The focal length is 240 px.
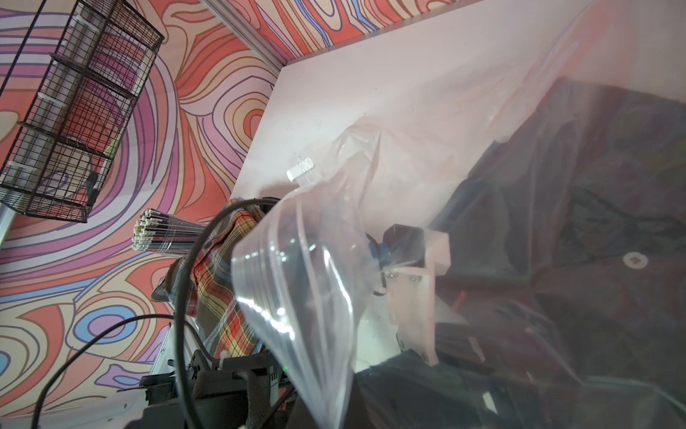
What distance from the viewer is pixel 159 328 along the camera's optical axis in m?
0.690

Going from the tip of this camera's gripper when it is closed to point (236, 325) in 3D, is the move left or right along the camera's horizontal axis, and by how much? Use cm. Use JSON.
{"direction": "left", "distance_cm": 13.0}

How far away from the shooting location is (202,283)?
360 millimetres

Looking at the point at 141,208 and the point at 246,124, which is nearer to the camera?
the point at 141,208

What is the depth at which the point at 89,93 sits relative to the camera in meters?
0.485

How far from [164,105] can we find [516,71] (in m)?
0.725

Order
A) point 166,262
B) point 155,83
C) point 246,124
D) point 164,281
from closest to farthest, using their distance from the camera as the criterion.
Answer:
point 164,281, point 155,83, point 166,262, point 246,124

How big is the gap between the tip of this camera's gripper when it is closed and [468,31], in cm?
43.8

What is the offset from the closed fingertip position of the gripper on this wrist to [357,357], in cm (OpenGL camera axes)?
(3.0, -11.5, -20.2)

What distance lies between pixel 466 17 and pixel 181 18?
64.3cm

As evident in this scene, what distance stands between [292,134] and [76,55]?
43.1cm

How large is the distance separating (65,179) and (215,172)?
306 mm

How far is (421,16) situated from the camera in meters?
0.428

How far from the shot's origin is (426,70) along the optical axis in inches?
14.77

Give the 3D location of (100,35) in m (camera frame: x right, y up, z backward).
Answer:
(-0.466, 0.334, -0.479)

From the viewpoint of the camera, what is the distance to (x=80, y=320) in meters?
0.572

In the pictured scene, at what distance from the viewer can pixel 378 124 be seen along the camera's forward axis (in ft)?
1.315

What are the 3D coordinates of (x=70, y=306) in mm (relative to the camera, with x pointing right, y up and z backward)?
(-610, -200, -555)

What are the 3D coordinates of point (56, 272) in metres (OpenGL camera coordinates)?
(-0.613, -0.121, -0.531)

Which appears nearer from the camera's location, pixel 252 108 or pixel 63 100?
pixel 63 100

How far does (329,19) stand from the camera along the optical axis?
0.523 meters

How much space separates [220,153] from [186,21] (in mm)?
305

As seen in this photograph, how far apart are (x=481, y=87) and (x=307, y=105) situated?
1.199 ft

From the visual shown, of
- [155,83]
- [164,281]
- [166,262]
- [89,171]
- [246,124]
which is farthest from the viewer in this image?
[246,124]

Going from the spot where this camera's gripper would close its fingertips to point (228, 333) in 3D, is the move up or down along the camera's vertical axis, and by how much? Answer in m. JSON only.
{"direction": "down", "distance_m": 0.099}

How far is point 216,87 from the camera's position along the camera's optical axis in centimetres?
67.6

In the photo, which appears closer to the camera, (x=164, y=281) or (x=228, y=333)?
(x=228, y=333)
